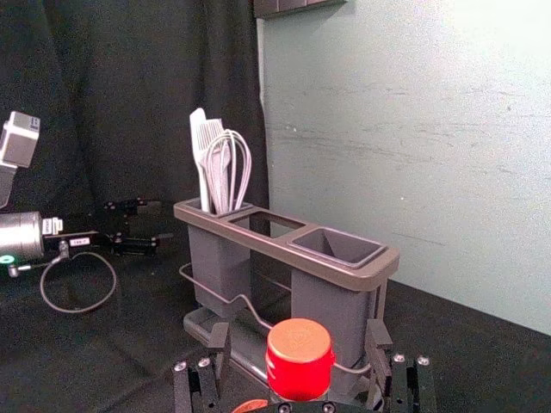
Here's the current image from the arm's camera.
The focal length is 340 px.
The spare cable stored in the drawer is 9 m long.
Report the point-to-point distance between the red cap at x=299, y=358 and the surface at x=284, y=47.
91.5cm
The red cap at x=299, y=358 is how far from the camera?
12.1cm
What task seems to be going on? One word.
Grasping
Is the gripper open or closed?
Open, around a red object
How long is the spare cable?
The spare cable is 9 m long.
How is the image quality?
The image is somewhat grainy, but the main objects are clear enough to make out.
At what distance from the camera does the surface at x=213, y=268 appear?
35.7cm
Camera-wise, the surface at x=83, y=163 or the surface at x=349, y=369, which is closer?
the surface at x=349, y=369
